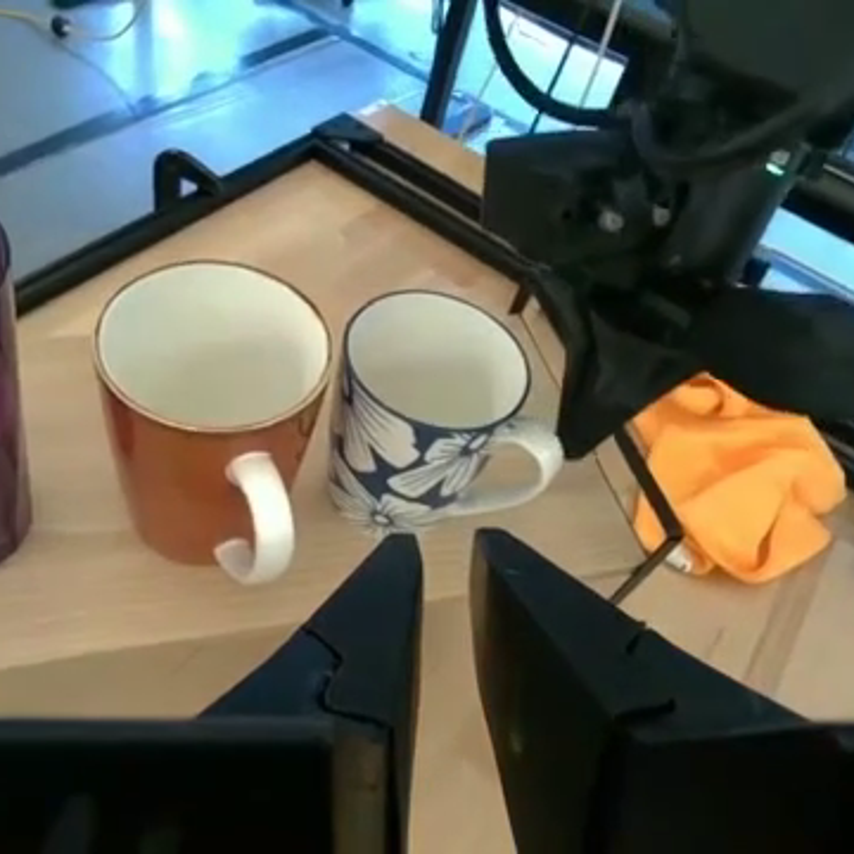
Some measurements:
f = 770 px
lateral gap from the gripper to the mug at <214, 342> ... left: 0.07 m
side shift to align with the white handle at <257, 561> ... left: 0.05 m
the mug at <214, 342> ahead of fingertips along the gripper's pointing direction ... 0.21 m
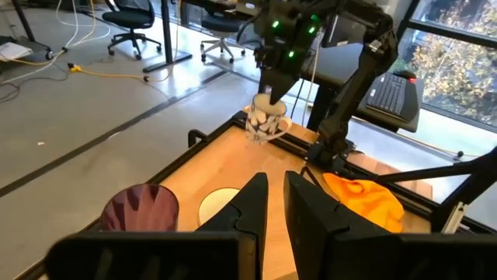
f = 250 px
lateral gap from the gripper to the tall purple tumbler ... left: 0.16 m
the tall purple tumbler ahead of fingertips along the gripper's pointing direction ... 0.19 m
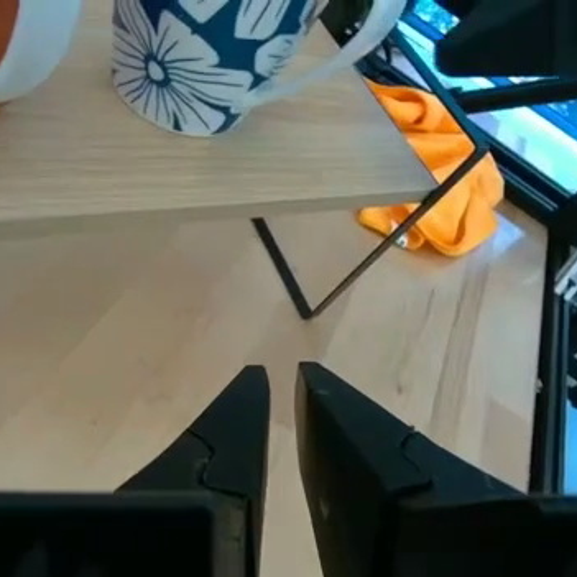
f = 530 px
the flowered mug at <204, 50> ahead of fingertips along the gripper's pointing direction ... 0.11 m
